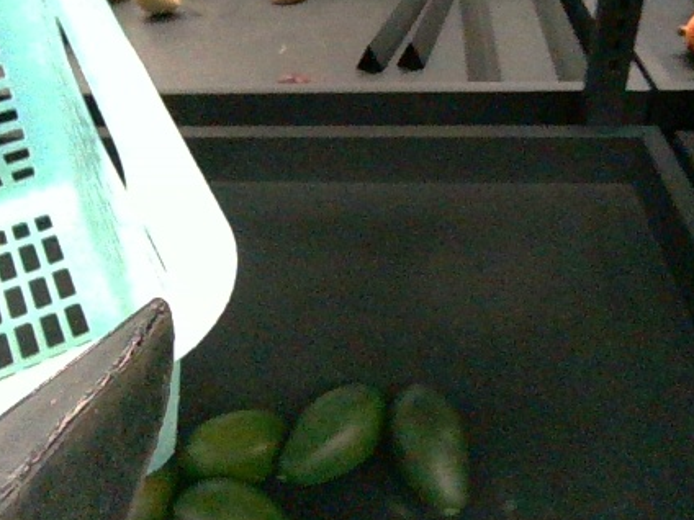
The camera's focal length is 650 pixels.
For my lab report, what is the width of the avocados? No need to be exact. -> Approx. 0.06 m.
how far away is the avocados from the camera in this shot
No need to be exact. -> Approx. 0.48 m.
